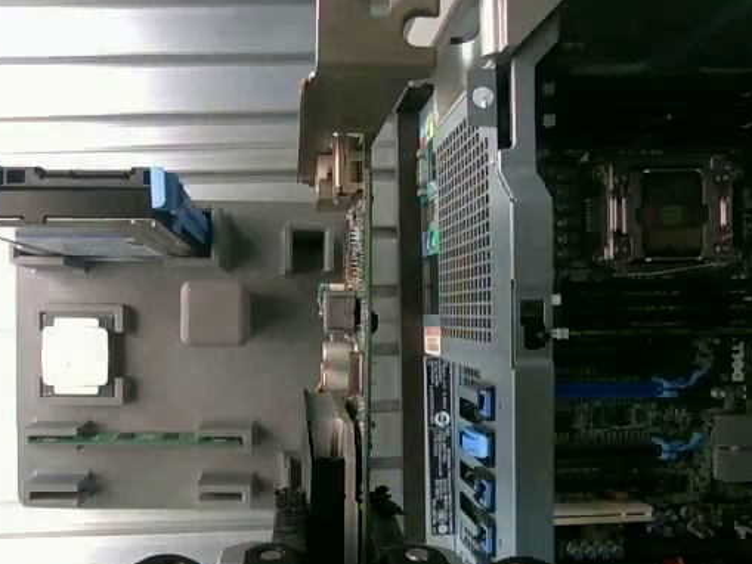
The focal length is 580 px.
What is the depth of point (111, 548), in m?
0.403
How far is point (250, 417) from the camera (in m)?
0.398
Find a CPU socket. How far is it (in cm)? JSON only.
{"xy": [668, 204], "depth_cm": 38.2}
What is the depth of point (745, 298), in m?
0.386
